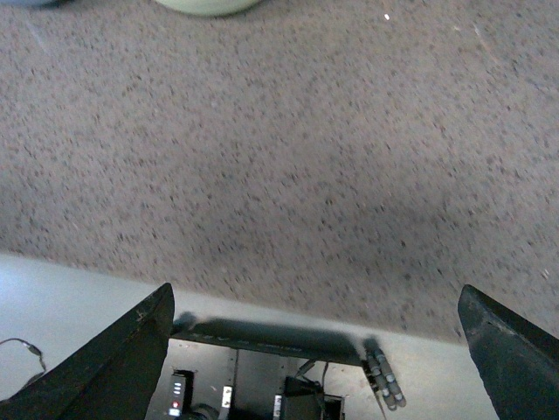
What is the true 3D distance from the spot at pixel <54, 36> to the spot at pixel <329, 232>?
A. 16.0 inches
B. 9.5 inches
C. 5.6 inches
B
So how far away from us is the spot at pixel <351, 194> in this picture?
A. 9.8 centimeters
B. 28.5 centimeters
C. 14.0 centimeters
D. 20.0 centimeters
D
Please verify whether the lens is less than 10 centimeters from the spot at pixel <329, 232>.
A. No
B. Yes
A
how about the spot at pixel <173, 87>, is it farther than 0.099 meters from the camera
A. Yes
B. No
A
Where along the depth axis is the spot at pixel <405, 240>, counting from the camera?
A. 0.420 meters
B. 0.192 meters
B
